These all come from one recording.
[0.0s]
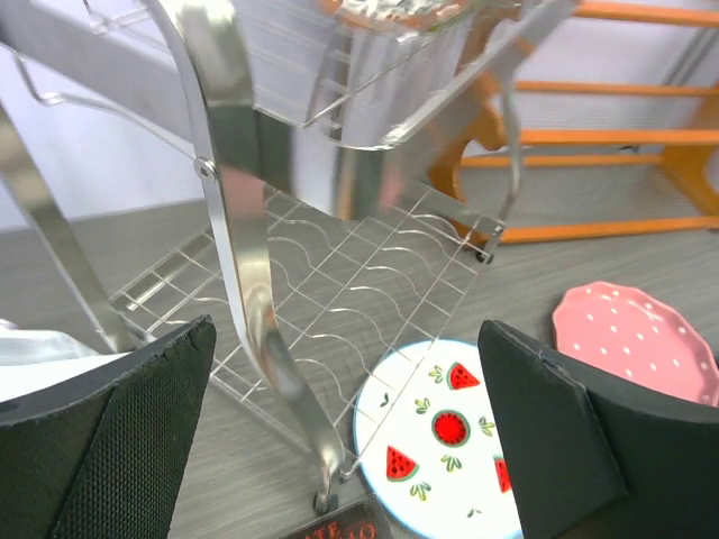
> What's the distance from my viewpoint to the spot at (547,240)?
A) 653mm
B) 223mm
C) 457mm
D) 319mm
A
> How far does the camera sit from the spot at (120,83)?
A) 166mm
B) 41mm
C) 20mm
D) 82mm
A
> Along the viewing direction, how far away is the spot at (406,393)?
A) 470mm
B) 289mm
A
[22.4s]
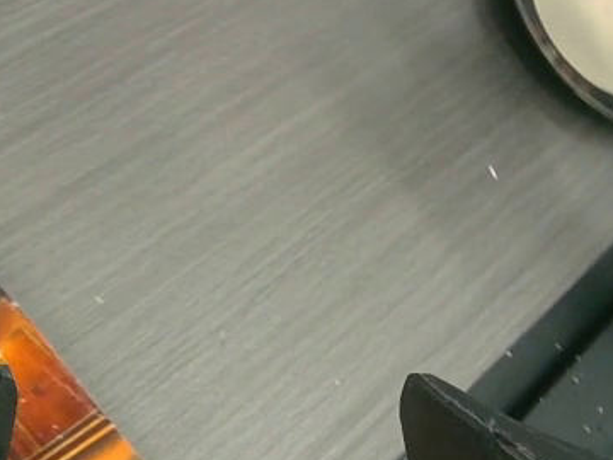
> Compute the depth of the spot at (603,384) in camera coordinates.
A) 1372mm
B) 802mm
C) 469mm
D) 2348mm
C
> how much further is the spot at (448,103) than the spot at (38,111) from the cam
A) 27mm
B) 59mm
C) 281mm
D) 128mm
D
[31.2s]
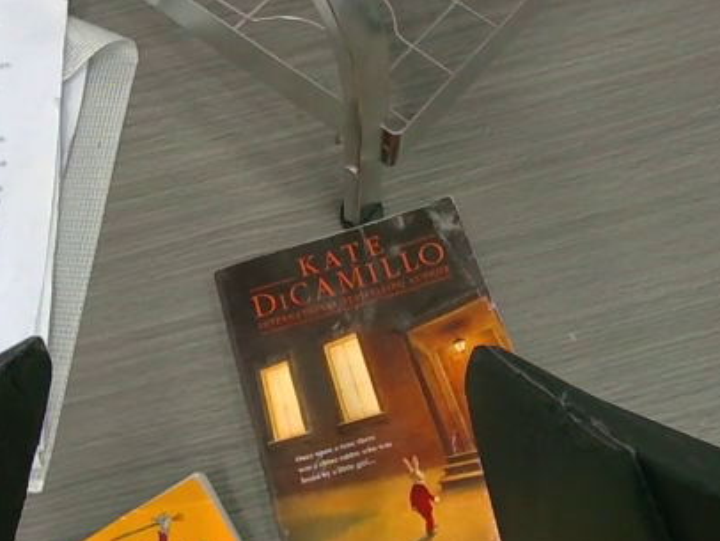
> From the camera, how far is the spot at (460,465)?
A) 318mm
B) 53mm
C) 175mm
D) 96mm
A
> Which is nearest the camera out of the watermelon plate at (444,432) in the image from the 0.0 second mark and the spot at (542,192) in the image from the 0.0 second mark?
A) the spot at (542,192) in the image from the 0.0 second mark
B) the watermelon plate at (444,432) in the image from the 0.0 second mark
B
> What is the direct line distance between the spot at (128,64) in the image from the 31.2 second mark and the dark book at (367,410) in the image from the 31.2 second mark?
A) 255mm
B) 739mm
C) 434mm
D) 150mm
A
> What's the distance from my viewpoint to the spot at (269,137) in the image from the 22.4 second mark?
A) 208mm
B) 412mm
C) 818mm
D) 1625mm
B
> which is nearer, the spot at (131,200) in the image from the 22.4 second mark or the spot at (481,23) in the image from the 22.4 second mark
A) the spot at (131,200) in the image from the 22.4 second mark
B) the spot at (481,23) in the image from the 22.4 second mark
A
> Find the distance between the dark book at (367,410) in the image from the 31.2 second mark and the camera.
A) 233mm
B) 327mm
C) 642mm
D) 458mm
B
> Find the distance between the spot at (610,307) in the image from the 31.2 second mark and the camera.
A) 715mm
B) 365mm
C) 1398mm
B
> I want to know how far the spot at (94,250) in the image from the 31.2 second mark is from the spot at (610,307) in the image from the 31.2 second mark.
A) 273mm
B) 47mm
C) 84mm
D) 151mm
A
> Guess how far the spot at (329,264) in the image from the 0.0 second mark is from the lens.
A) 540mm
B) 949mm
A
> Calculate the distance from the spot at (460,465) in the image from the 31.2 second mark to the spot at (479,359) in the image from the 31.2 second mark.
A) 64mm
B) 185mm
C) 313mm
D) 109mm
B
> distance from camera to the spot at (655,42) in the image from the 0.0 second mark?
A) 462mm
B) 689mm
B
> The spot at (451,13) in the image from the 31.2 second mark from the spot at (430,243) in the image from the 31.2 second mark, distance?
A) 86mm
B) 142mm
B
